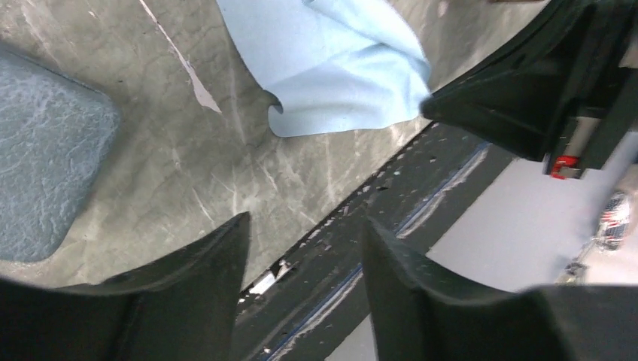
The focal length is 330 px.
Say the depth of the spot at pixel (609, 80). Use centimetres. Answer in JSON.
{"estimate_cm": 13.5}
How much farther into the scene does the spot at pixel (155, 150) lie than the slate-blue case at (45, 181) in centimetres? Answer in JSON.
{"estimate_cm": 4.8}
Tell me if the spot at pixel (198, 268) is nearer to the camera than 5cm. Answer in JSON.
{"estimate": false}
